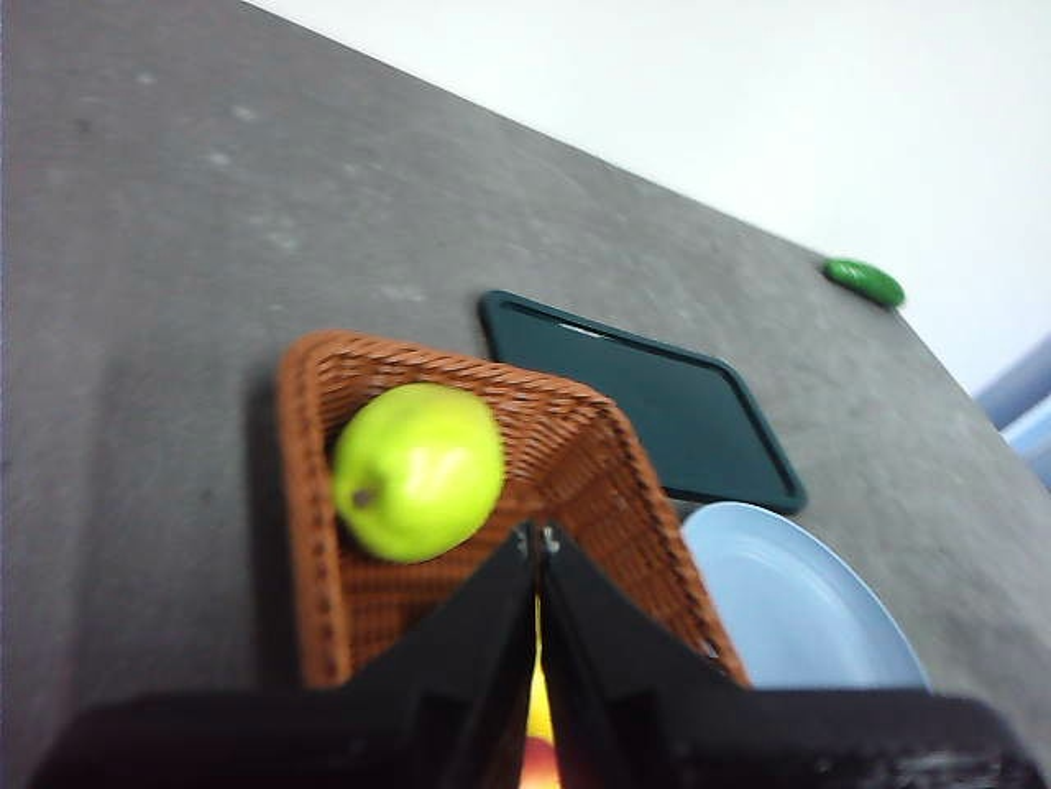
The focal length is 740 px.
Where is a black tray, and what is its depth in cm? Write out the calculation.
Location: (706, 434)
Edges: (534, 300), (799, 508)
Span in pixels = √((799 - 534)² + (508 - 300)²) = 337 px
Actual span ≈ 25.9 cm
Distance from the camera = focal length × actual span / span in pixels = 740 × 25.9 / 337 = 56.9 cm
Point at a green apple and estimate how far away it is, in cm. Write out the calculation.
Location: (417, 459)
Edges: (417, 383), (417, 561)
Span in pixels = 561 - 383 = 178 px
Actual span ≈ 7.4 cm
Distance from the camera = focal length × actual span / span in pixels = 740 × 7.4 / 178 = 30.8 cm
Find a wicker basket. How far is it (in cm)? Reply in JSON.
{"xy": [578, 464], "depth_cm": 41.7}
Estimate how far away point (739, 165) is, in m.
0.948
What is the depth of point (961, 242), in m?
1.142
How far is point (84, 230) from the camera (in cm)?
38.5
